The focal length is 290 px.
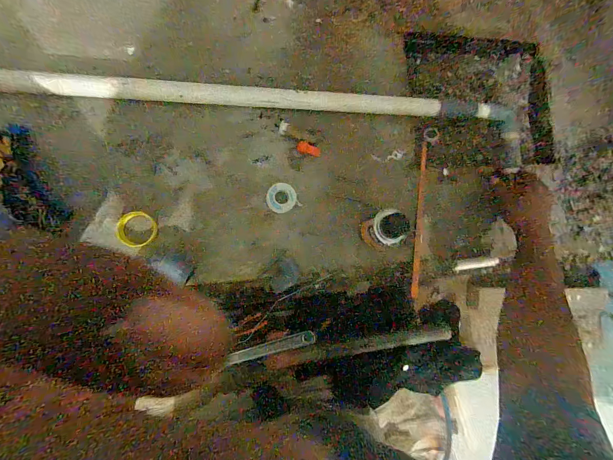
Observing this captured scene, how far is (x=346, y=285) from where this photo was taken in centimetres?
56.0

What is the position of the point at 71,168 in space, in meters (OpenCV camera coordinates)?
(-0.389, -0.102, 0.477)

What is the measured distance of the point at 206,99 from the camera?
0.523 meters

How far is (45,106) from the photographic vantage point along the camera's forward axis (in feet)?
1.578

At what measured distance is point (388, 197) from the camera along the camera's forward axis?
22.92 inches

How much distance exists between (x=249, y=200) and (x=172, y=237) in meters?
0.148

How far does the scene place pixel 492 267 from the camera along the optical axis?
2.039ft

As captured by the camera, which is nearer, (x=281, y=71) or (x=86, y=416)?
(x=86, y=416)

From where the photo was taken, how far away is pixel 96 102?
50.1 centimetres

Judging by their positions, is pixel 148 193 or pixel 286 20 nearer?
pixel 148 193

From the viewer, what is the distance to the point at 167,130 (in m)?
0.518

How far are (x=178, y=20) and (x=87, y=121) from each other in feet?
0.847

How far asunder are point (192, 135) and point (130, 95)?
0.117 metres

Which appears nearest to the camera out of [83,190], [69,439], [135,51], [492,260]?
[69,439]

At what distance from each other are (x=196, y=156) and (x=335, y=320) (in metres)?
0.402

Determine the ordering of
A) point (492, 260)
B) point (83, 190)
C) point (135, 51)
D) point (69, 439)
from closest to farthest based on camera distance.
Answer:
point (69, 439) → point (83, 190) → point (135, 51) → point (492, 260)

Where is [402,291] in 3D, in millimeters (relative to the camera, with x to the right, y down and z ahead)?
(191, 123, 575)

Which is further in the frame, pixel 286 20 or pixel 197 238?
pixel 286 20

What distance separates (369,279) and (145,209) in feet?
1.413

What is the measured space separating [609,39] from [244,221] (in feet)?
3.038

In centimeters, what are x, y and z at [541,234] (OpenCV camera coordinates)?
(43.9, 0.9, 54.1)

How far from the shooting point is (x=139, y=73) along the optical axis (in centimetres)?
53.2

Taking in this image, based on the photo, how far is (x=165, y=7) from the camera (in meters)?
0.551
